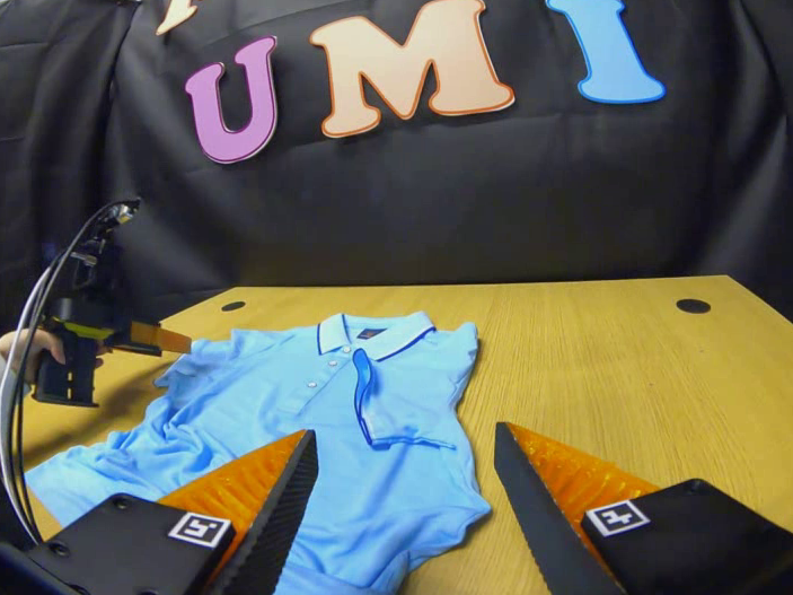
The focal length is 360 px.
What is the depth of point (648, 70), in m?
0.44
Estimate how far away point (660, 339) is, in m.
0.36
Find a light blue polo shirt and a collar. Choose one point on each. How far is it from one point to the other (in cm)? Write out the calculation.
Light blue polo shirt: pixel (360, 378), depth ~ 36.3 cm
Collar: pixel (340, 330), depth ~ 50.0 cm
Difference in the image plane ~ 5.7 cm
Depth difference = 50.0 - 36.3 = 13.7 cm
Straight-line distance = sqrt(difference in the image plane**2 + depth difference**2) = sqrt(5.7**2 + 13.7**2) = 14.8 cm
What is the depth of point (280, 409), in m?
0.34
